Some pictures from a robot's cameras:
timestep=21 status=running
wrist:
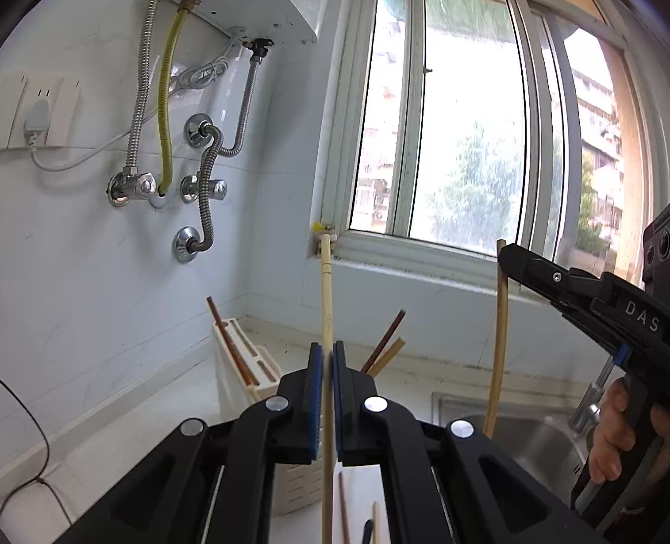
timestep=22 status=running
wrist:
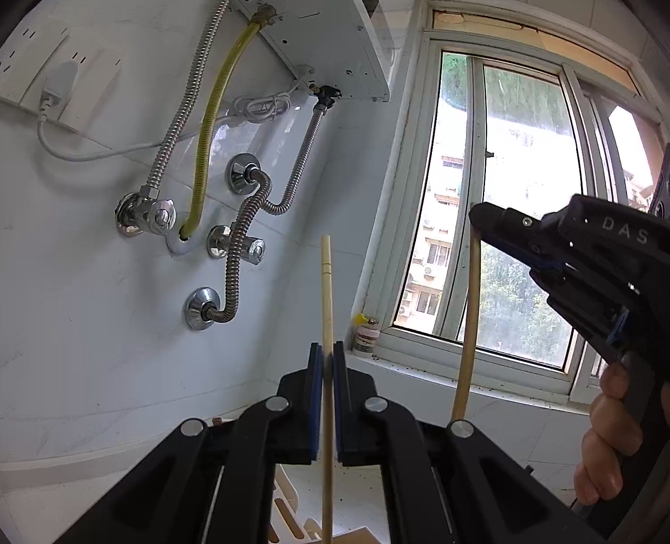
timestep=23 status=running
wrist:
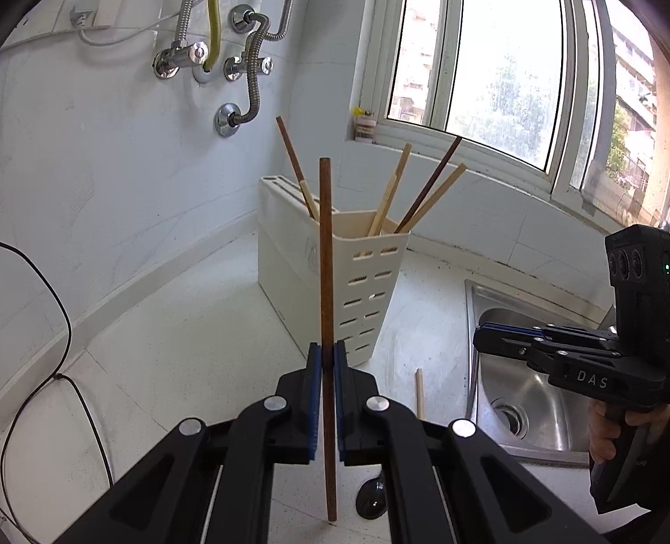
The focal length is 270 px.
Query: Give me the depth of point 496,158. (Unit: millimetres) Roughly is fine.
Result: 512 millimeters
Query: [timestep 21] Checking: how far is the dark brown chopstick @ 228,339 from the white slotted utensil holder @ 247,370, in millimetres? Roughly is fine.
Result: 67 millimeters
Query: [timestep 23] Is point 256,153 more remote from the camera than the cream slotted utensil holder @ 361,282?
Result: Yes
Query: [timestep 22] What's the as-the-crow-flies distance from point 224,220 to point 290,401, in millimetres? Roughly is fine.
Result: 336 millimeters
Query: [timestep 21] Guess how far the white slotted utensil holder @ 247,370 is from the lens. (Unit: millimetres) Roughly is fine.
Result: 245 millimeters
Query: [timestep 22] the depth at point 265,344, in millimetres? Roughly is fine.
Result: 527 millimeters
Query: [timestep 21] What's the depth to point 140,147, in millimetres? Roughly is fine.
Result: 284 millimeters
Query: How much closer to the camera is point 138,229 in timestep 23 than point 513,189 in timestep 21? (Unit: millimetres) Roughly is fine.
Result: 237 millimeters
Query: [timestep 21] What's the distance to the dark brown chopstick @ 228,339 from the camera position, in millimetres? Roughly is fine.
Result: 297 millimeters
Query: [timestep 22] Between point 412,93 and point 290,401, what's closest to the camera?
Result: Point 290,401
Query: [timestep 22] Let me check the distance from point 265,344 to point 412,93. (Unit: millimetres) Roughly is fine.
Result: 730 millimeters
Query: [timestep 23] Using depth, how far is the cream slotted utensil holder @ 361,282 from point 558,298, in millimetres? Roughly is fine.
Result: 612 millimeters
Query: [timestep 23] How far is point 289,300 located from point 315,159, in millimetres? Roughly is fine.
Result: 422 millimeters
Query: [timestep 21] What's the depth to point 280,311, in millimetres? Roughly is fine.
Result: 651 millimeters
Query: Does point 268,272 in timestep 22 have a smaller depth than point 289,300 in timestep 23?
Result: No
